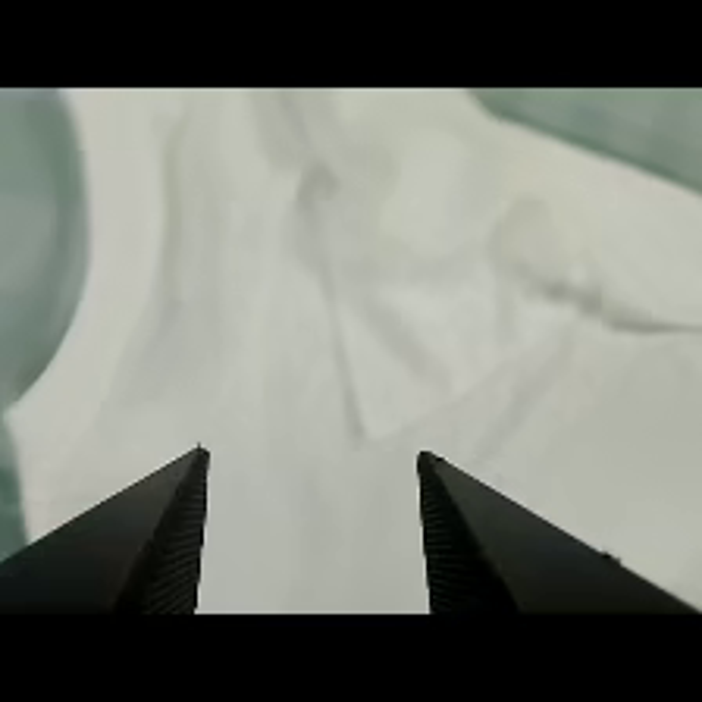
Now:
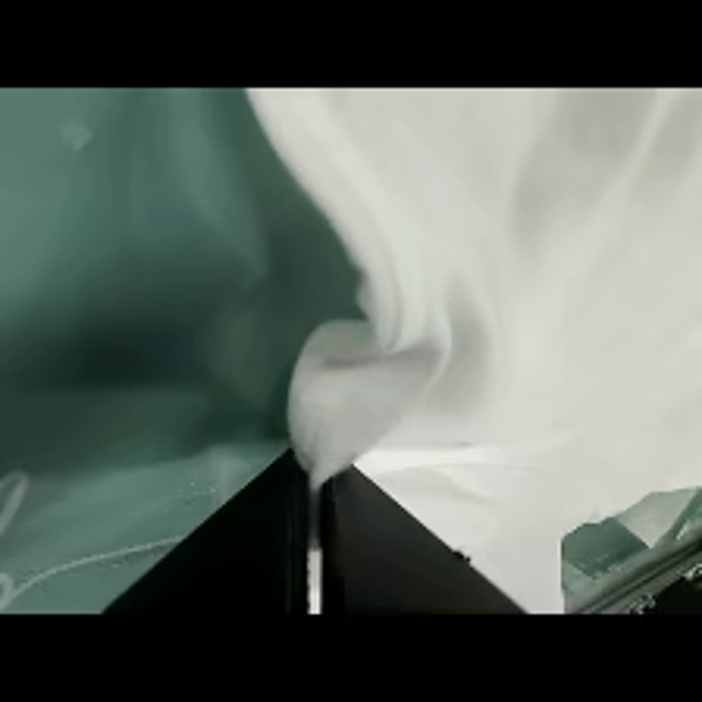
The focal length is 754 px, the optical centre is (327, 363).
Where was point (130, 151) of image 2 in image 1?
out of view
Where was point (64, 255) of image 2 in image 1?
out of view
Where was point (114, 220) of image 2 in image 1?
out of view
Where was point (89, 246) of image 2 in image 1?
out of view
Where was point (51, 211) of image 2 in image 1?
out of view
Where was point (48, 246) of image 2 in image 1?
out of view
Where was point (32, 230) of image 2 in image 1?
out of view
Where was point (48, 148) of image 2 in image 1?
out of view
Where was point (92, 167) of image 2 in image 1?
out of view
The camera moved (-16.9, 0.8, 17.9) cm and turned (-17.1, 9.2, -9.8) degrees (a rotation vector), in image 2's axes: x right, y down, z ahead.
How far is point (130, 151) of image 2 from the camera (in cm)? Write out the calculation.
In image 1: out of view, so can't triangulate
Depth ≈ 11.0 cm
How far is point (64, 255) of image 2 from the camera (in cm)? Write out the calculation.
In image 1: out of view, so can't triangulate
Depth ≈ 11.3 cm
